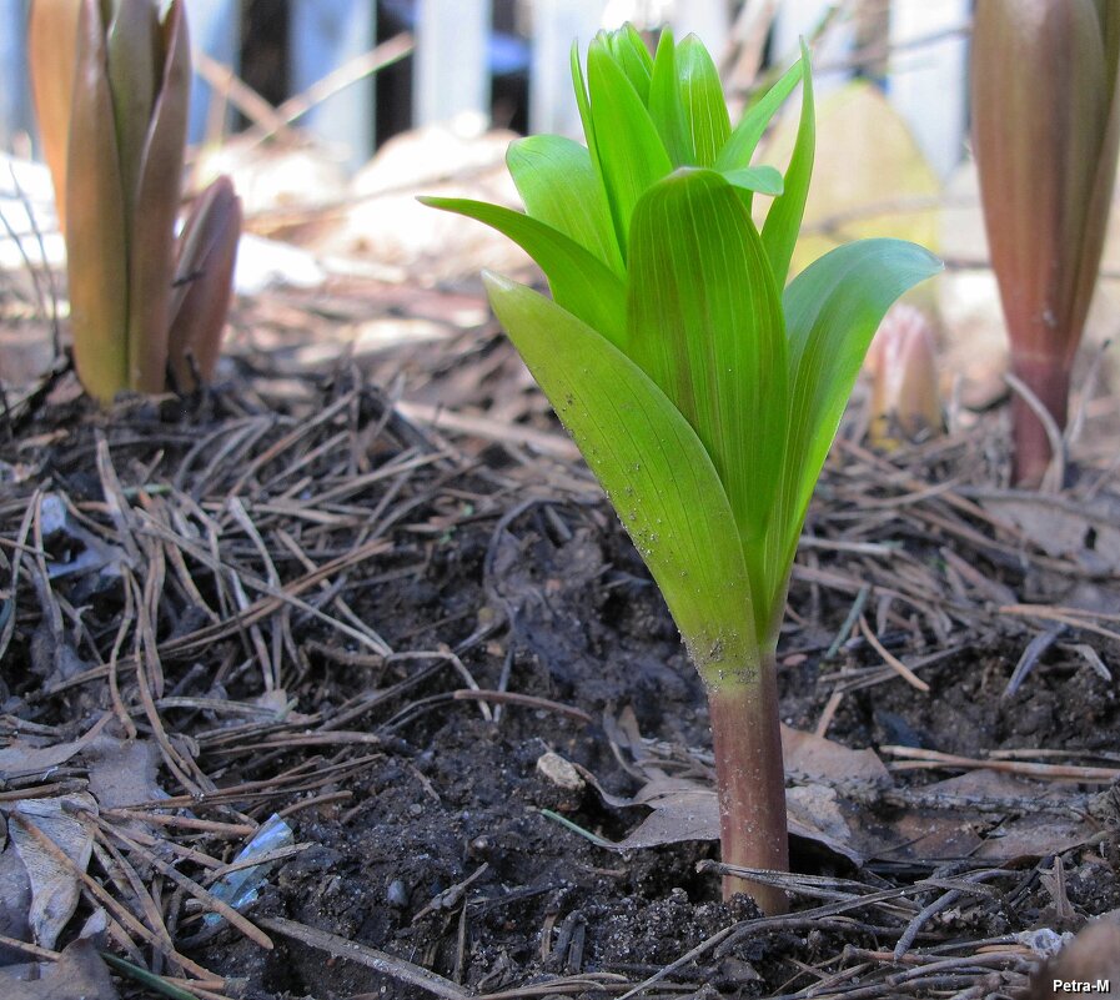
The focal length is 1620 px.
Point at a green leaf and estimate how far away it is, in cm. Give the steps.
Location: (713, 338)
Endpoints: (676, 174), (769, 597)
Apparent span = sqrt((769 - 676)**2 + (597 - 174)**2) = 433 px
True span ~ 6.0 cm
Distance = focal length * true span / apparent span = 1620 * 6.0 / 433 = 22.4 cm
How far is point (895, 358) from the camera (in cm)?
41.0
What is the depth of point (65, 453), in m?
0.342
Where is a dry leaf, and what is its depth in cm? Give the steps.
Location: (44, 863)
Endpoints: (49, 946), (58, 798)
Apparent span = sqrt((58 - 49)**2 + (946 - 798)**2) = 148 px
True span ~ 2.2 cm
Distance = focal length * true span / apparent span = 1620 * 2.2 / 148 = 24.1 cm
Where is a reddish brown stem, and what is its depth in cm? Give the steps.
Location: (751, 783)
Endpoints: (763, 656), (766, 913)
Apparent span = sqrt((766 - 763)**2 + (913 - 656)**2) = 257 px
True span ~ 3.8 cm
Distance = focal length * true span / apparent span = 1620 * 3.8 / 257 = 24.0 cm
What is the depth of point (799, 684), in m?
0.310
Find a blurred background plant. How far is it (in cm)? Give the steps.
Location: (903, 380)
Endpoints: (897, 447), (905, 303)
Apparent span = sqrt((905 - 897)**2 + (447 - 303)**2) = 144 px
True span ~ 3.6 cm
Distance = focal length * true span / apparent span = 1620 * 3.6 / 144 = 40.5 cm
